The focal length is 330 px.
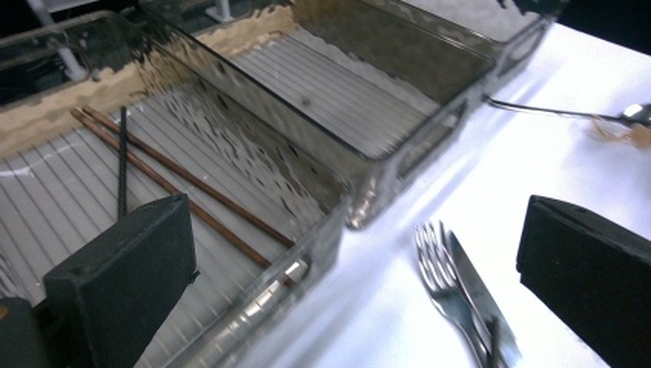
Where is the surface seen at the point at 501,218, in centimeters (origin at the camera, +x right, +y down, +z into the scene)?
(13.5, 2.6, 25.6)

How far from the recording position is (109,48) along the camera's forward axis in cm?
27.8

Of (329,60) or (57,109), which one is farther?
(329,60)

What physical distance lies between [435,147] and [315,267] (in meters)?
0.135

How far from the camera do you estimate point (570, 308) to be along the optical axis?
0.072 meters

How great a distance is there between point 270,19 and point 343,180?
29.9 centimetres

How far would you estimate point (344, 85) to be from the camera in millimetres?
345

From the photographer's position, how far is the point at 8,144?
0.260 metres

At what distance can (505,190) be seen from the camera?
273 mm

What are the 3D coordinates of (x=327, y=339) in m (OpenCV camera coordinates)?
(0.001, 0.091, 0.195)

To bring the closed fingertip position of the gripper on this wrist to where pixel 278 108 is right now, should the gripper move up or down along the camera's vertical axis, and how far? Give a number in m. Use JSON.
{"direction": "up", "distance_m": 0.055}

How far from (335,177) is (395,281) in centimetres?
9.2

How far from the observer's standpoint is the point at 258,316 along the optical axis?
17.4 cm

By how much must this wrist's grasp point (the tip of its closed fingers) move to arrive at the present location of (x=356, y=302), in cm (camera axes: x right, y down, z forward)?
(1.0, 6.7, 9.6)

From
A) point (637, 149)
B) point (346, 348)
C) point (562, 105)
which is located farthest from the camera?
point (562, 105)

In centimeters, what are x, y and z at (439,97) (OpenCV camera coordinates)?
(11.1, -8.4, 32.2)

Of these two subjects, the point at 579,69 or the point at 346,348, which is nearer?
the point at 346,348

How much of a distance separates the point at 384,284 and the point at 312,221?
6.3 centimetres

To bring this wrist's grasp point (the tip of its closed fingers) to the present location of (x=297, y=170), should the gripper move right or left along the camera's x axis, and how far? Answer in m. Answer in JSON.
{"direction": "left", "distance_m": 0.026}

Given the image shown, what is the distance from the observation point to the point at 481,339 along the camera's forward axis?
0.639 feet

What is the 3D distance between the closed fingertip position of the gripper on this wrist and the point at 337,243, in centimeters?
8.6

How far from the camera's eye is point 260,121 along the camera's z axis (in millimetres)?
197

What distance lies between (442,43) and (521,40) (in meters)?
0.066

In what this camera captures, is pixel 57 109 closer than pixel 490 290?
No

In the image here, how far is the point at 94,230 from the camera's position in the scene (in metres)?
0.225

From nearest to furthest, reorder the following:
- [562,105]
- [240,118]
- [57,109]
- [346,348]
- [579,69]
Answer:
[346,348] → [240,118] → [57,109] → [562,105] → [579,69]

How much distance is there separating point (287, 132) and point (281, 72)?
6.42 inches
